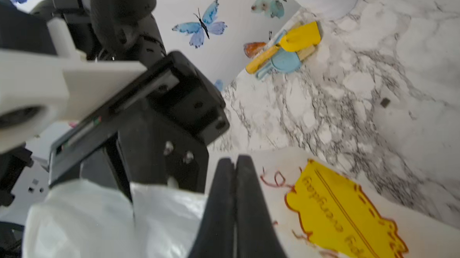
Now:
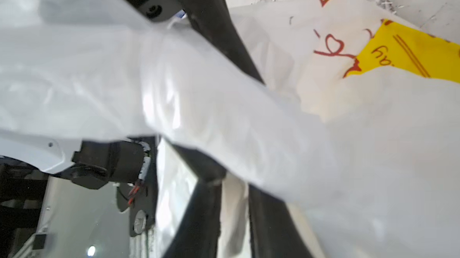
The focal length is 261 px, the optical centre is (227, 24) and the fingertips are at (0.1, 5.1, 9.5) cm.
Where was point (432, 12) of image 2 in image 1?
[403, 135]
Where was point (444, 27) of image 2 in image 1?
[411, 149]
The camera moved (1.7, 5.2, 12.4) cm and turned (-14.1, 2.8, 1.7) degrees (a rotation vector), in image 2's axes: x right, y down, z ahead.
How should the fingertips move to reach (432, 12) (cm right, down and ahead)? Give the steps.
Match in image 1: (403, 135)
Lens distortion: small
Corrected for the turn = (403, 135) rotated by (14.1, -2.8, -1.7) degrees = (376, 58)
Parallax in x = 376 - 432 = -56 px
Pixels from centre = 376 - 227 = 149 px
Depth = (focal length · move right - pixels from centre · move ahead) / parallax = (261 · 1.7 - 149 · 12.4) / (-56) = (443.7 - 1847.6) / (-56) = -1403.9 / (-56) = 25.1 cm
Right of the camera = (x - centre x) · depth / focal length = (432 - 227) · 25.1 / 261 = 19.7 cm
Down from the camera = (y - centre y) · depth / focal length = (12 - 24) · 25.1 / 261 = -1.2 cm
From the fingertips = (right, down, depth) - fingertips = (19.7, -1.2, 25.1) - (0.1, 5.1, 9.5) = (19.6, -6.3, 15.6) cm
Is that point where the fingertips would close? no
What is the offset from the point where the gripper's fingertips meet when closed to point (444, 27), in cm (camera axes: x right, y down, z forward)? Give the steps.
Match in image 1: (411, 149)
Lens distortion: small
Corrected for the turn = (411, 149) rotated by (14.1, -2.8, -1.7) degrees = (382, 70)
Parallax in x = 382 - 444 = -62 px
Pixels from centre = 382 - 227 = 155 px
Depth = (focal length · move right - pixels from centre · move ahead) / parallax = (261 · 1.7 - 155 · 12.4) / (-62) = (443.7 - 1922) / (-62) = -1478.3 / (-62) = 23.8 cm
Right of the camera = (x - centre x) · depth / focal length = (444 - 227) · 23.8 / 261 = 19.8 cm
Down from the camera = (y - centre y) · depth / focal length = (27 - 24) · 23.8 / 261 = 0.3 cm
From the fingertips = (right, down, depth) - fingertips = (19.8, 0.3, 23.8) - (0.1, 5.1, 9.5) = (19.7, -4.8, 14.3) cm
Is that point where the fingertips would close? no
